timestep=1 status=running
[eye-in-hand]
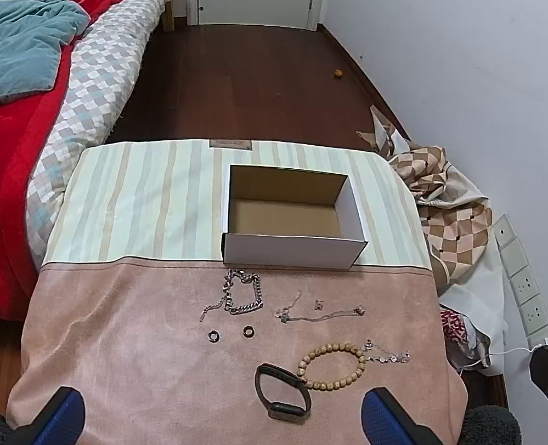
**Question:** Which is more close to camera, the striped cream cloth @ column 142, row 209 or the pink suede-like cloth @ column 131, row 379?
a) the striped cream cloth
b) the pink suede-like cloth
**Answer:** b)

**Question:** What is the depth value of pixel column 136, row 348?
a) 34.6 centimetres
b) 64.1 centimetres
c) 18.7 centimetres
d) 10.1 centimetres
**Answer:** a)

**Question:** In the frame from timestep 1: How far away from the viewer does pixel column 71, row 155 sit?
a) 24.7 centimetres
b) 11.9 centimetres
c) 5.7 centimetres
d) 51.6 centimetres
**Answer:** d)

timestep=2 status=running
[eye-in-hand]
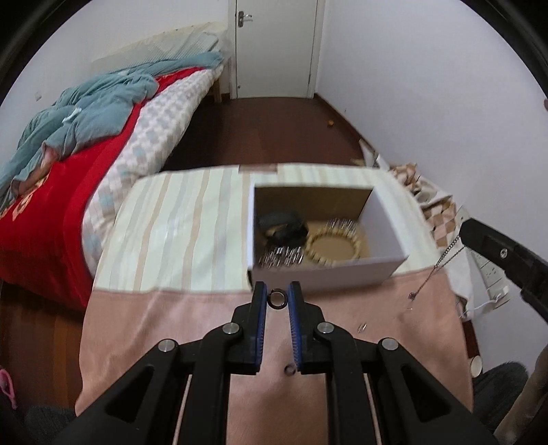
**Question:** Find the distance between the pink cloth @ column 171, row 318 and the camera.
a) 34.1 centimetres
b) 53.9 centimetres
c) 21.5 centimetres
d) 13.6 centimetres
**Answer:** c)

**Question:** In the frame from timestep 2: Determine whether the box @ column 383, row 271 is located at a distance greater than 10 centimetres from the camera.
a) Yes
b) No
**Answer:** a)

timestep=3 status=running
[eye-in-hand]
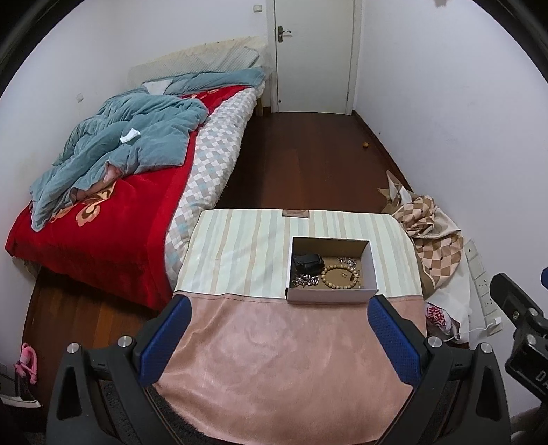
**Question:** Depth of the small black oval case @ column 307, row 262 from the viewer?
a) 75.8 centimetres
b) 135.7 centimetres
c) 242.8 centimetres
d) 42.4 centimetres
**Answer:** d)

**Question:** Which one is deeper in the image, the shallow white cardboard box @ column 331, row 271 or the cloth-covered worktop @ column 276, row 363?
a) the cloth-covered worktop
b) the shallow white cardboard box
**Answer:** b)

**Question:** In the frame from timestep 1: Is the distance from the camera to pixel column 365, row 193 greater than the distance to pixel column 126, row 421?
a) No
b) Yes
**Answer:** b)

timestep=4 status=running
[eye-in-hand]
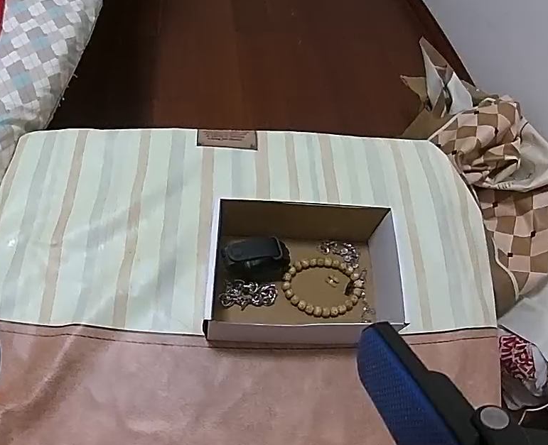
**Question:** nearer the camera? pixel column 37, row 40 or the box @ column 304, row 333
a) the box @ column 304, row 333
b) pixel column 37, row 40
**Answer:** a)

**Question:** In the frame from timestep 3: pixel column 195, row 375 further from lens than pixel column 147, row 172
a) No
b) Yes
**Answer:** a)

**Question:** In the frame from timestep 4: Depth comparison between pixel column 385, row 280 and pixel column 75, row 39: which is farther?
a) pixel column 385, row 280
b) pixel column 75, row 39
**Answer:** b)

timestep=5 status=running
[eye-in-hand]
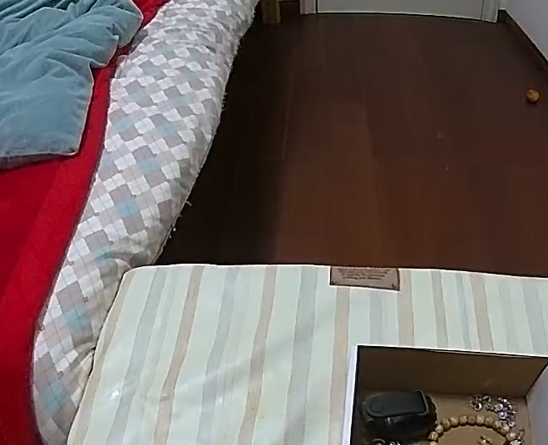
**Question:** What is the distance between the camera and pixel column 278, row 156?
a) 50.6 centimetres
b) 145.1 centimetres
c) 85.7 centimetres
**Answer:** b)

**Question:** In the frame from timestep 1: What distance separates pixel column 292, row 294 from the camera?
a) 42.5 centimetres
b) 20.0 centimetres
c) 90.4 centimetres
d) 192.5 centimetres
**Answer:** a)

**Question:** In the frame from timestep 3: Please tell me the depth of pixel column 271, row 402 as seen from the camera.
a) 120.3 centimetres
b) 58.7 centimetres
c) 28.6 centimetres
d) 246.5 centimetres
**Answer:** c)

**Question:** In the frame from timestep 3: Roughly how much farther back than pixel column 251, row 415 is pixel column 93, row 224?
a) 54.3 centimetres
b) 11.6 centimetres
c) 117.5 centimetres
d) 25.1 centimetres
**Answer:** d)

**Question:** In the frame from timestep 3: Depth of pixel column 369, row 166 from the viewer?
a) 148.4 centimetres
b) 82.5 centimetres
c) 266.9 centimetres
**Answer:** a)

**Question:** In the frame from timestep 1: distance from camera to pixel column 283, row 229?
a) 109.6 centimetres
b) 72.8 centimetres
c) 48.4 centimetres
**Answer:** c)

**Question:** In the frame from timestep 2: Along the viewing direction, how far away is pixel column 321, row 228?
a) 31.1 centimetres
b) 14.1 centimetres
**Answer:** a)

